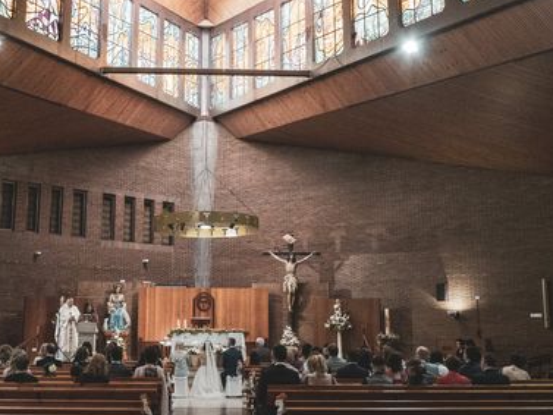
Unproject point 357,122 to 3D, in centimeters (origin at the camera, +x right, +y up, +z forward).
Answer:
(174, 185, 1559)

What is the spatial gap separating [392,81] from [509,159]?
3.06 m

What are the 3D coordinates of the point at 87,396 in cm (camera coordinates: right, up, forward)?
(-167, -167, 625)

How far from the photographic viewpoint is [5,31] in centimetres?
1182

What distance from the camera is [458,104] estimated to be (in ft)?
43.0

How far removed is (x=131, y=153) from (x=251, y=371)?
912 cm

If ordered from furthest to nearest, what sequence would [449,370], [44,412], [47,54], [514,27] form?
[47,54] → [514,27] → [449,370] → [44,412]

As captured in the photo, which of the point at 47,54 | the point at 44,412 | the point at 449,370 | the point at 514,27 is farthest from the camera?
the point at 47,54

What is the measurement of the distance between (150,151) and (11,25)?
685cm

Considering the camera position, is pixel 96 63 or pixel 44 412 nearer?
pixel 44 412

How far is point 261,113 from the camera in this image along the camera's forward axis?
17.6m

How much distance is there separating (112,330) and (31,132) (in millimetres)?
4667

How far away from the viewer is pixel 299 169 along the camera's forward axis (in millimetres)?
18265

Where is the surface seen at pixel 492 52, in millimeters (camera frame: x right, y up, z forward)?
(3374, 2449, 11410)

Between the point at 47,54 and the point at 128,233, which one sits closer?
the point at 47,54

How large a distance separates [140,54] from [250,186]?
4.46 m

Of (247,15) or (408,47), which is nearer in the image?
(408,47)

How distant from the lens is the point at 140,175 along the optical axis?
1837cm

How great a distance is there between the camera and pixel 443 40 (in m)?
12.2

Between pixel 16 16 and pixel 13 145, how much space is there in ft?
13.1

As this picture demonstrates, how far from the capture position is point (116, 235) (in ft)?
58.2

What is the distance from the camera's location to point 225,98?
18.8m

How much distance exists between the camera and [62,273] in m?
16.7
